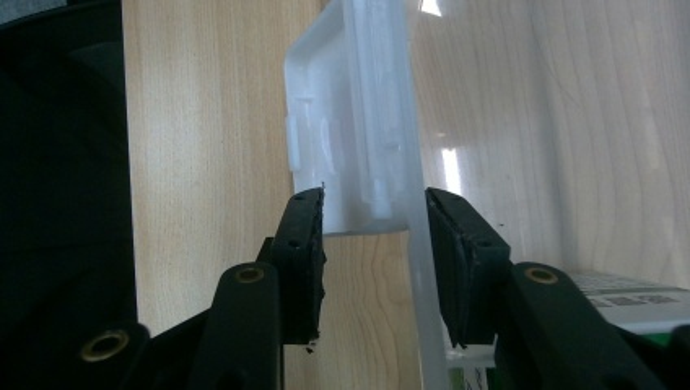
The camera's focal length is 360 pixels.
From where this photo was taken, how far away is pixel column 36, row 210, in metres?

I'd estimate 0.219 m.

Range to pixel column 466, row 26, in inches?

I'd say 7.0 in.

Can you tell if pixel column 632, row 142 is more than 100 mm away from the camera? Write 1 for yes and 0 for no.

1

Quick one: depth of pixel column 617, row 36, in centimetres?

Roughly 17.1 cm from the viewpoint.

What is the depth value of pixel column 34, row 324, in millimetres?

That's 213 mm.

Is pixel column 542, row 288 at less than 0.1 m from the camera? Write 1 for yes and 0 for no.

1

